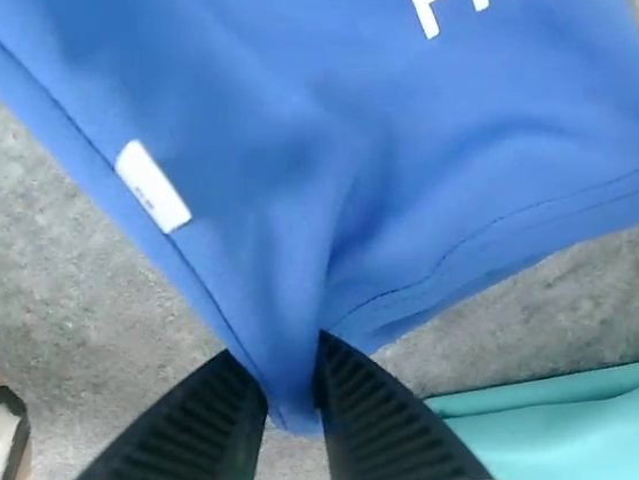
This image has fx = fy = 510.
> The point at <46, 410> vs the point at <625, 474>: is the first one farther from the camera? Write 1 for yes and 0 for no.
1
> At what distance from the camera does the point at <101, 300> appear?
19.2 centimeters
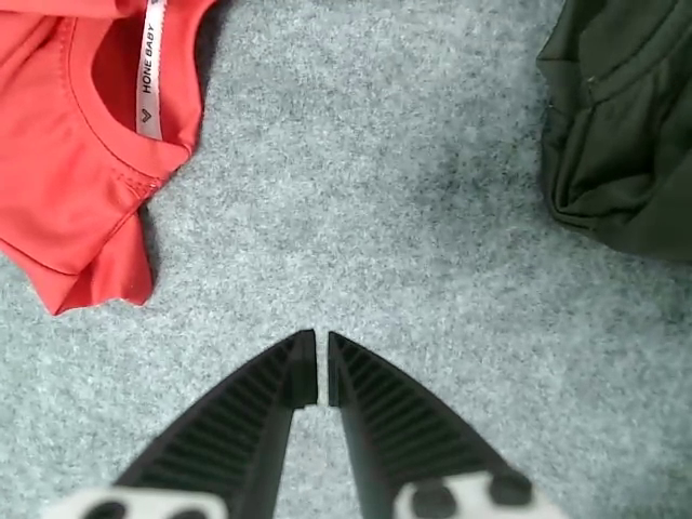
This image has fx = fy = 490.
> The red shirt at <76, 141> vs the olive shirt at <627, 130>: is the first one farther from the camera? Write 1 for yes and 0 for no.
1
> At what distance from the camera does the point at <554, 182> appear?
17.3 centimeters
